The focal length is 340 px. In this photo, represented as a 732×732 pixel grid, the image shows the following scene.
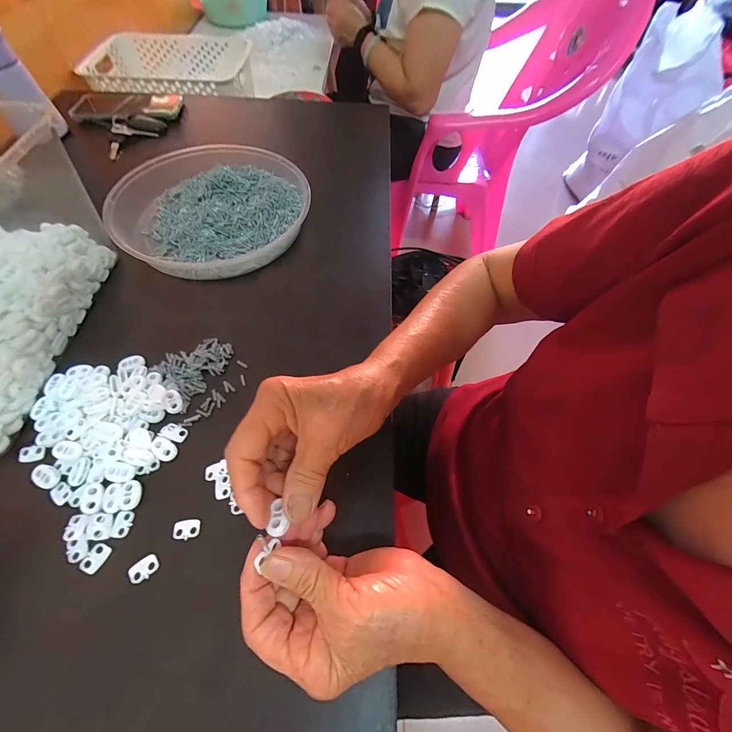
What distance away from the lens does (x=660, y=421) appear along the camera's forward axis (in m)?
0.164

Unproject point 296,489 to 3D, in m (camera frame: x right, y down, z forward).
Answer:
(-0.042, 0.075, 0.205)

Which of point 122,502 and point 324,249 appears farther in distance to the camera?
point 324,249

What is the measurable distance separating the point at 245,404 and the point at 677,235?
32.6cm

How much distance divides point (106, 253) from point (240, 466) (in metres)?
0.353

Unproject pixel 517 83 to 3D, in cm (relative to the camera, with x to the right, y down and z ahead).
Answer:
(56.4, -104.9, 126.0)

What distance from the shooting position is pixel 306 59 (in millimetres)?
1098

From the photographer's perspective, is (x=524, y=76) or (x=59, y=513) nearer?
(x=59, y=513)

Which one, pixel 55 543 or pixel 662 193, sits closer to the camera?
pixel 662 193

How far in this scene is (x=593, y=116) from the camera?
160.1cm

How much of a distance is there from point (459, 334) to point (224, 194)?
1.242 ft

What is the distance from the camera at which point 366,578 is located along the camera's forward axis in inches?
7.59

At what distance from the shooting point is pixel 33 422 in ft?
0.969

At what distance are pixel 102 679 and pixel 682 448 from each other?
0.355 m

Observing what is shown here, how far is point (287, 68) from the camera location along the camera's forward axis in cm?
94.1

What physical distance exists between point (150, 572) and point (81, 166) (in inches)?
26.73

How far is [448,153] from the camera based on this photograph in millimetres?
1052

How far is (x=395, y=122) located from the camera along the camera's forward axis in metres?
0.918

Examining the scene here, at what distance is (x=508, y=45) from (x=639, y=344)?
1473mm

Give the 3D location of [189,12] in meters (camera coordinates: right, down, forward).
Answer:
(-0.609, -1.220, 1.171)

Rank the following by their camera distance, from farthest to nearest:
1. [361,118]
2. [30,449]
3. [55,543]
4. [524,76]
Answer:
[524,76], [361,118], [30,449], [55,543]

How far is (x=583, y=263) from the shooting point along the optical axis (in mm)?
244

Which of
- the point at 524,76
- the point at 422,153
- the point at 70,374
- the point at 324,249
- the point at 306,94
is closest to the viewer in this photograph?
the point at 70,374
